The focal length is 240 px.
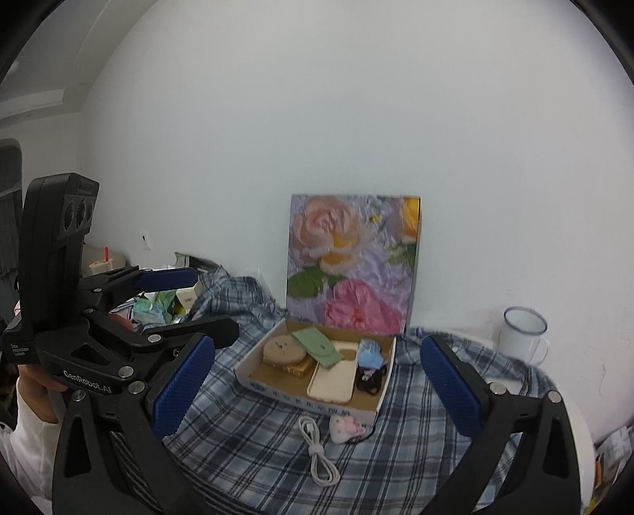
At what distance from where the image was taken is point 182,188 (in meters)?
0.741

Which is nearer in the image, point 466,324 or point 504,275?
point 504,275

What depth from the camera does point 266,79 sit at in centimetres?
50.6

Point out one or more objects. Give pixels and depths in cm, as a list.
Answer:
- plaid cloth (246, 428): 28.6 cm
- pink plush (346, 429): 26.7 cm
- cardboard box (254, 370): 40.6 cm

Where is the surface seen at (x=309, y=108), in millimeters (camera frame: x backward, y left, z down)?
(-491, 16, -368)

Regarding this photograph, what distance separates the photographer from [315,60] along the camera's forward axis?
44.2 cm

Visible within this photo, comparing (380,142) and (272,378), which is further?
(380,142)

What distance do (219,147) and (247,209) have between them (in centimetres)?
22.3

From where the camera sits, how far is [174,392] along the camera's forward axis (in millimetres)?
66

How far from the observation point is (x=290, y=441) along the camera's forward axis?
0.272 m

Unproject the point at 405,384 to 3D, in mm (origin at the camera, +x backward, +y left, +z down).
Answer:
(-363, -153, 206)

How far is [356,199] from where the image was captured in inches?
19.21

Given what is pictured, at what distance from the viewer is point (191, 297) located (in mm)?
570

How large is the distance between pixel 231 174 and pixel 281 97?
0.852 ft

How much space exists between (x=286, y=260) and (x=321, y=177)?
0.769 ft

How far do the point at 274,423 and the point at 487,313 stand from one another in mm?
499

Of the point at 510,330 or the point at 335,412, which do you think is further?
the point at 510,330

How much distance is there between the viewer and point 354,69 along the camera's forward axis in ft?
1.373
